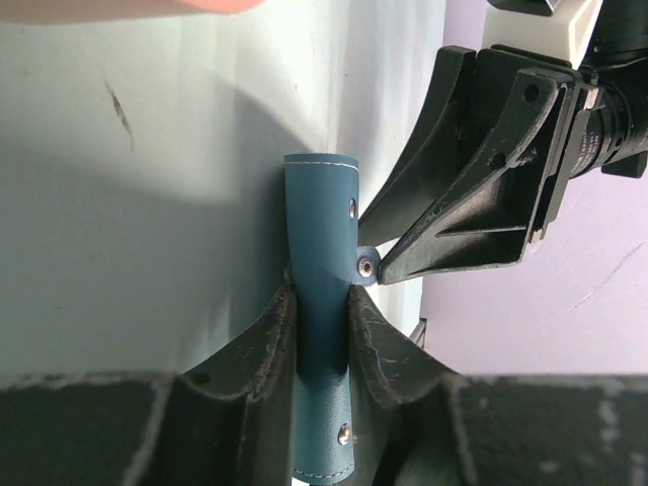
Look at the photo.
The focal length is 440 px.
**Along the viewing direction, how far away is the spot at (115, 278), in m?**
0.098

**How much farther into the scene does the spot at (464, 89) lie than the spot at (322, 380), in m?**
0.096

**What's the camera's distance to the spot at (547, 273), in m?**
0.676

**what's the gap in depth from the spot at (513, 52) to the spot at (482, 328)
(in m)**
0.502

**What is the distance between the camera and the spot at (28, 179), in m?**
0.077

